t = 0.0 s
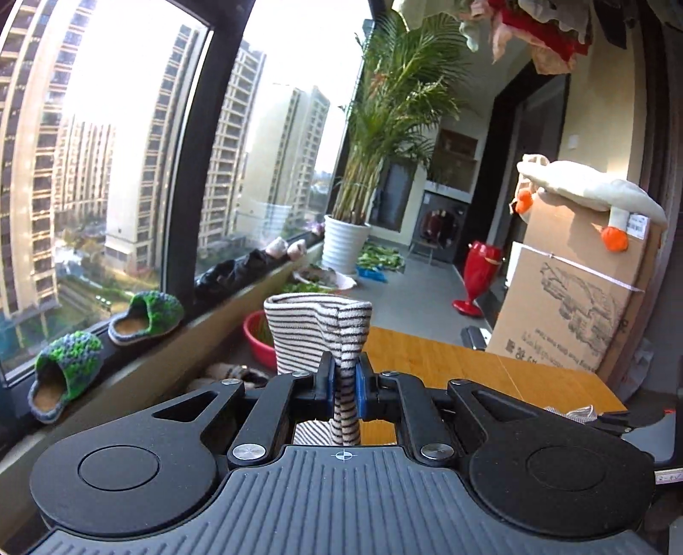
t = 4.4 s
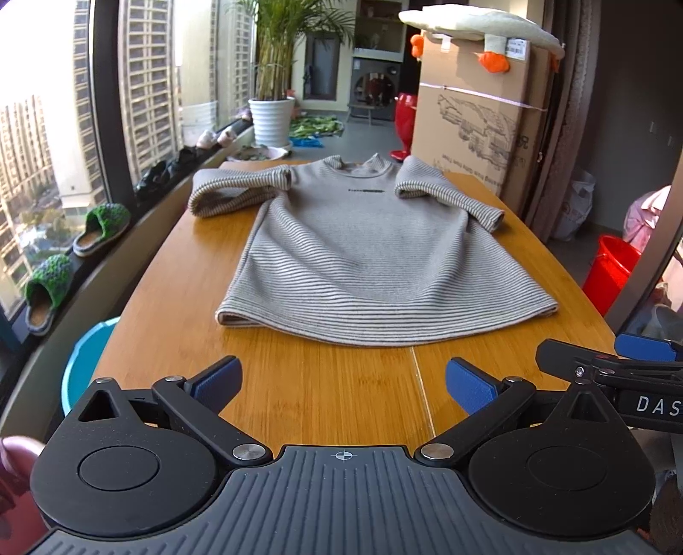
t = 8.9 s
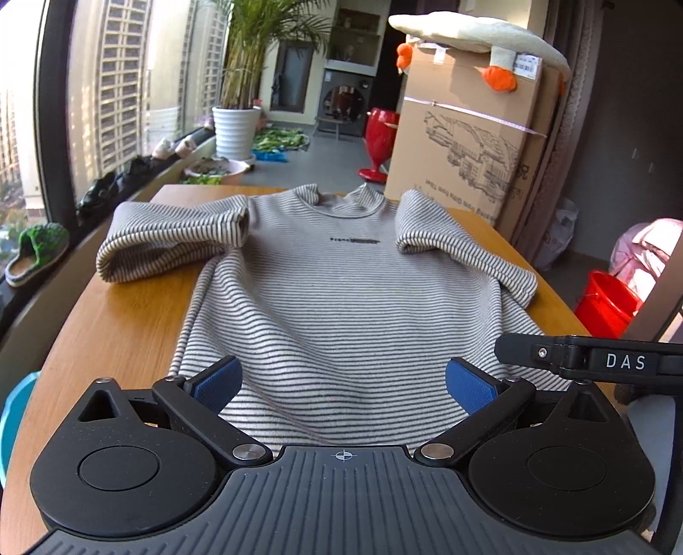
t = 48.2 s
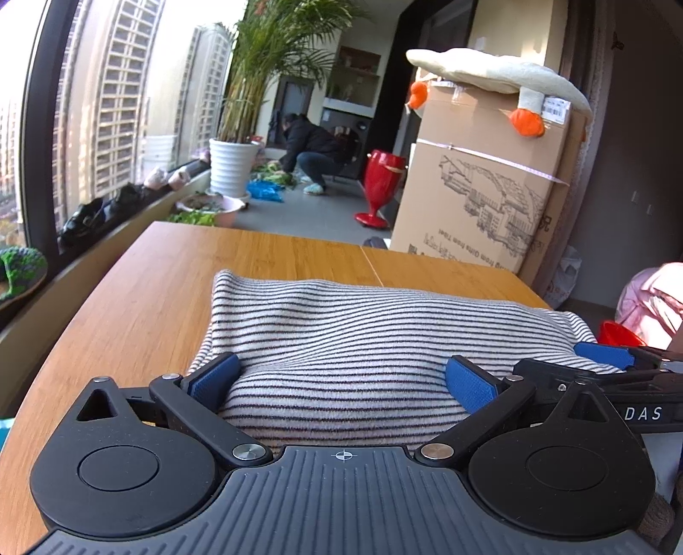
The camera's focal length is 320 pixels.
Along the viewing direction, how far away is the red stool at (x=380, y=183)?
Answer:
203.4 cm.
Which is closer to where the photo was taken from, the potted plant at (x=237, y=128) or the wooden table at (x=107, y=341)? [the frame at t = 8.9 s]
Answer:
The wooden table.
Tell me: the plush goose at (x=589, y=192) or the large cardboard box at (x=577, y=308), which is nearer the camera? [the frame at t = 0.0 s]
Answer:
The plush goose.
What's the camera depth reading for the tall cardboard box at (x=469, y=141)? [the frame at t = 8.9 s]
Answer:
76.7 cm.
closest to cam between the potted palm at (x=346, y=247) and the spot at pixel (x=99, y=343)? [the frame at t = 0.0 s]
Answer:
The spot at pixel (x=99, y=343).
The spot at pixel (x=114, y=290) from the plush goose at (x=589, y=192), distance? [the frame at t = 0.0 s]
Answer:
134.6 cm.
